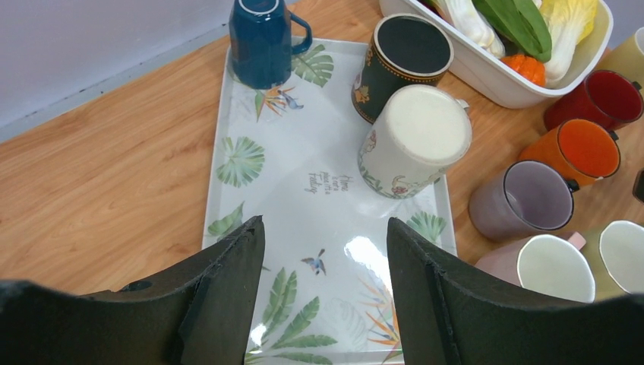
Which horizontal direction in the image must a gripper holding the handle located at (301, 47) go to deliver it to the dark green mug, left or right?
right
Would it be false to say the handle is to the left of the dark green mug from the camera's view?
no
